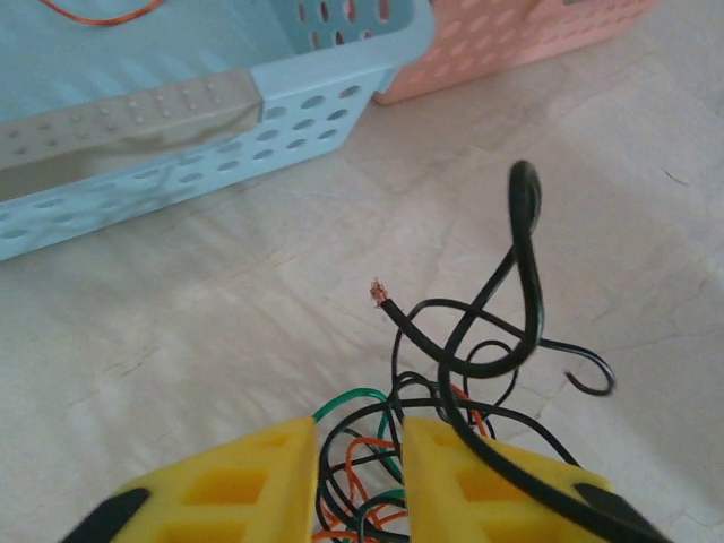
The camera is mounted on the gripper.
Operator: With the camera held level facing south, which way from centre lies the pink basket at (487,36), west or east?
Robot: West
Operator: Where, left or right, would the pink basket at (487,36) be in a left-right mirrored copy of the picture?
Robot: Left
